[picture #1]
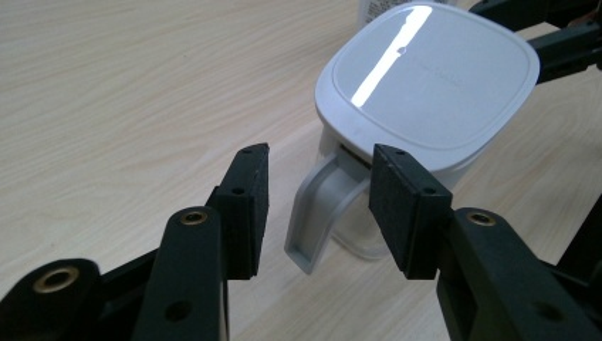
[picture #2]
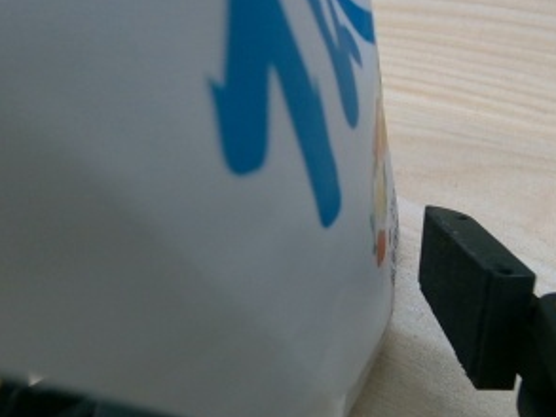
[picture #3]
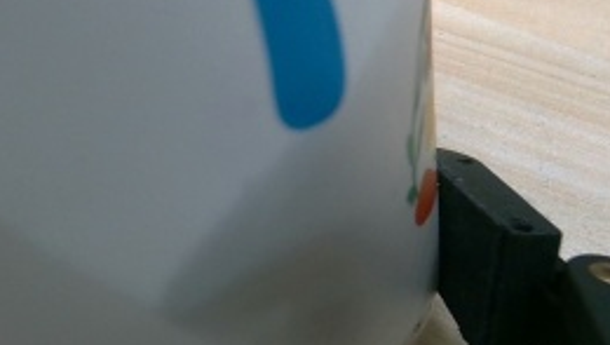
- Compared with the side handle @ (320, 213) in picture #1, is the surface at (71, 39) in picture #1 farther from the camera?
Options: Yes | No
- Yes
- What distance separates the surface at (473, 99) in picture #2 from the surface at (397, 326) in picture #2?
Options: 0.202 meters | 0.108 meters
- 0.108 meters
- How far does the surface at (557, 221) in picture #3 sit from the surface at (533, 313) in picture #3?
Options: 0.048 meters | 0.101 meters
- 0.048 meters
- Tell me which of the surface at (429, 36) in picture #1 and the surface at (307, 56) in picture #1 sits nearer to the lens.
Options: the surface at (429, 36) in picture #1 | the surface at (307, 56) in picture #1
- the surface at (429, 36) in picture #1
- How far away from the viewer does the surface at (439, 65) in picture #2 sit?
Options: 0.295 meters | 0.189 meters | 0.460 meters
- 0.189 meters
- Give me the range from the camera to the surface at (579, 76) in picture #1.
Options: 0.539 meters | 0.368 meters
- 0.368 meters
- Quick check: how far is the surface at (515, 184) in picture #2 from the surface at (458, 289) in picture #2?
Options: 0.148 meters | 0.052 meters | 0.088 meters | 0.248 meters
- 0.088 meters
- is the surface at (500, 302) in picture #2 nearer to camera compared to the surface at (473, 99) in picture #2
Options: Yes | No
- Yes
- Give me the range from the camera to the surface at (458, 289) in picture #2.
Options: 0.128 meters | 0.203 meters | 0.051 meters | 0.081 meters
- 0.081 meters
